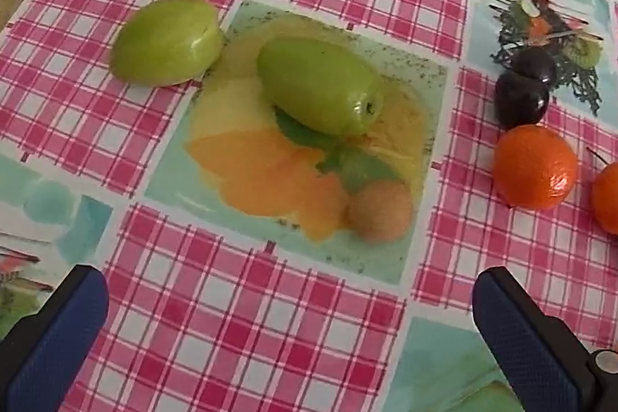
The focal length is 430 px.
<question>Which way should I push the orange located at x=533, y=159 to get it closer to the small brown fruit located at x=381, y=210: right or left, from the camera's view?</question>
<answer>Left.</answer>
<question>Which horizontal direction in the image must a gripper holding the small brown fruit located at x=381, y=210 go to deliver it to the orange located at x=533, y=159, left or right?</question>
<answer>Right.</answer>
